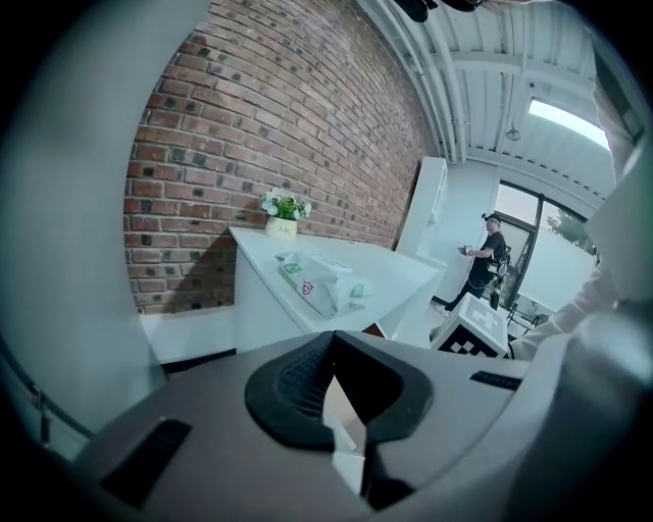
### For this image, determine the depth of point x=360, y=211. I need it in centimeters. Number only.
110.1

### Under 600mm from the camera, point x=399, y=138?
no

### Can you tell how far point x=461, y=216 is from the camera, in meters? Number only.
2.117

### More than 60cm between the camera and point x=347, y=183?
yes

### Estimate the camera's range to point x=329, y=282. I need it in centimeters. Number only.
21.4

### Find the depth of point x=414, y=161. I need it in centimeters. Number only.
143.3

